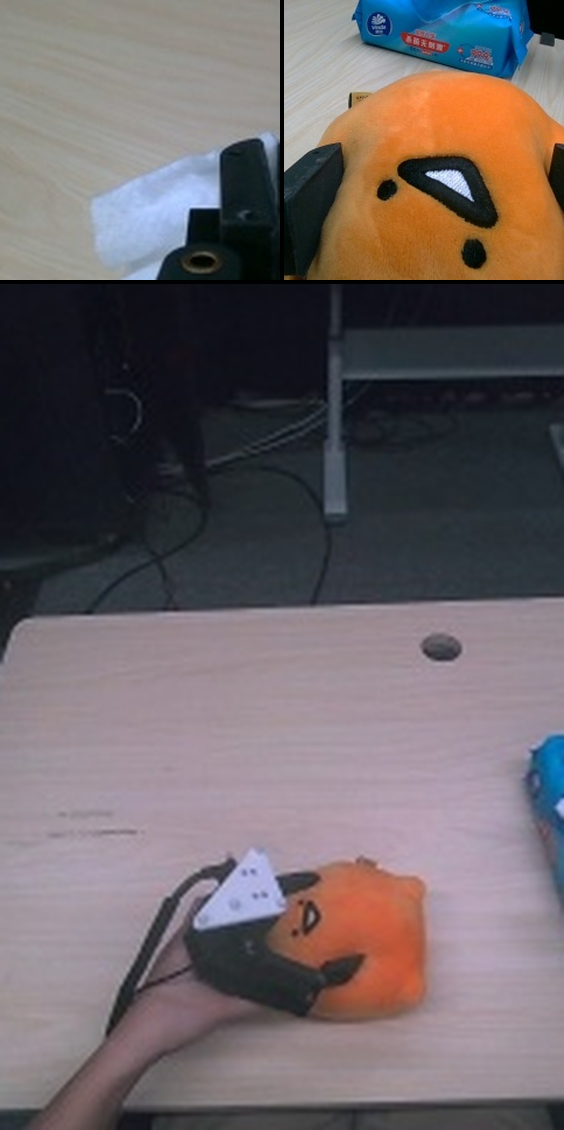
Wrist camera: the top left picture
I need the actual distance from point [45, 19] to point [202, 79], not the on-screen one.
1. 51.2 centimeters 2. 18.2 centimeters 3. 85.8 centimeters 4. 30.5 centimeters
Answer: 2
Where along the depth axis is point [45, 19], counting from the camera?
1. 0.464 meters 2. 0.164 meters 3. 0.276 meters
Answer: 1
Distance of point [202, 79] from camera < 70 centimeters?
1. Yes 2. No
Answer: 1
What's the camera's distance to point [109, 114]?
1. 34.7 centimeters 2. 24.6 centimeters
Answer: 1
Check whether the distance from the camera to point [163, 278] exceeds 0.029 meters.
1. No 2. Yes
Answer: 2
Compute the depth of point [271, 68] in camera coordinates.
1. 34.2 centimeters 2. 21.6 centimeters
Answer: 1
